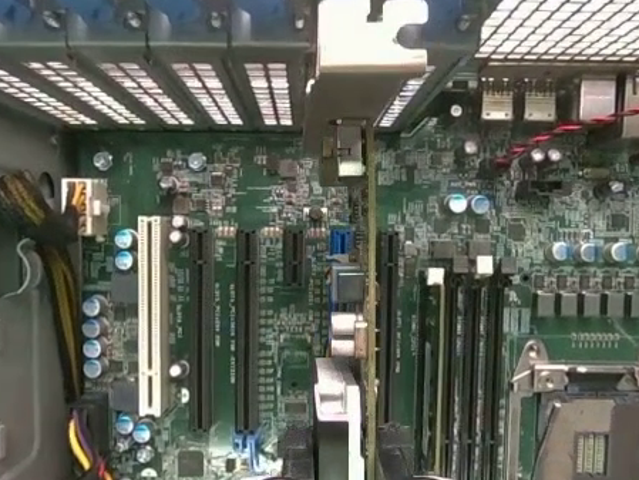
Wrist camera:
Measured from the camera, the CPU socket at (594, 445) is 25.1 centimetres away.
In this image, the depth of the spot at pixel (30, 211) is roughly 18.1 centimetres.
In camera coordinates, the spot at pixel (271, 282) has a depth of 25.0 centimetres.
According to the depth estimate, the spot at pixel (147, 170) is 25.0 centimetres from the camera.
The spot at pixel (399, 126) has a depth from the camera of 23.8 centimetres.
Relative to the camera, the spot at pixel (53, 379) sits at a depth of 23.5 centimetres.
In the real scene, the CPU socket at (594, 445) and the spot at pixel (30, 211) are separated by 25.3 centimetres, point to point.
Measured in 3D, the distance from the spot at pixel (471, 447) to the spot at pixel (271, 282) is 11.8 centimetres.
